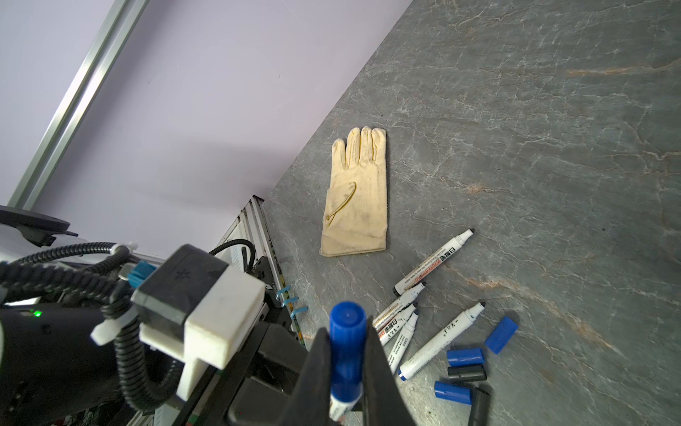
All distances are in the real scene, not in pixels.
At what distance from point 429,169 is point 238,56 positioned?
1.476ft

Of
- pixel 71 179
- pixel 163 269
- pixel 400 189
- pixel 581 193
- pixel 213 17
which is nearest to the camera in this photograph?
pixel 163 269

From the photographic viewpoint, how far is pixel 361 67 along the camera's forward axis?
0.62 m

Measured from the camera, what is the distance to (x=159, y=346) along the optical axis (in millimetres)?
114

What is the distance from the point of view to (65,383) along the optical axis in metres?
0.13

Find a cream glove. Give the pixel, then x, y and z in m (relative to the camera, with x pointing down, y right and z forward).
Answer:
(357, 195), at (-0.016, 0.023, 0.429)

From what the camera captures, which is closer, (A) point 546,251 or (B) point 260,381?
(B) point 260,381

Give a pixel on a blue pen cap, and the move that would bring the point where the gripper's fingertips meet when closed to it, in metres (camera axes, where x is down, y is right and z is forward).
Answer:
(345, 339), offset (-0.008, 0.001, -0.014)

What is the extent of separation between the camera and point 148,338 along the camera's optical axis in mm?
113

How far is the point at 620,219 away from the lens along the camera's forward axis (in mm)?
216

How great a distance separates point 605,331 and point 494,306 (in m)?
0.08

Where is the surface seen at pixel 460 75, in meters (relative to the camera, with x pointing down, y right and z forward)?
(-0.198, 0.189, 0.390)

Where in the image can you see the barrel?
(341,404)

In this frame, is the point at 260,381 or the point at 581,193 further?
the point at 581,193

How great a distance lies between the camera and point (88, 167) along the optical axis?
0.50 m

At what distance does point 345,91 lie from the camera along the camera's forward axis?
593 millimetres

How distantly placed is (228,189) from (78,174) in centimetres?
28.4

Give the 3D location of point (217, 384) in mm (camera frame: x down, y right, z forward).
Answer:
(100, -76, 142)

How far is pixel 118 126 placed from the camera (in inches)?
19.02

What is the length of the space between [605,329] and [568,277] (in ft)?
0.14
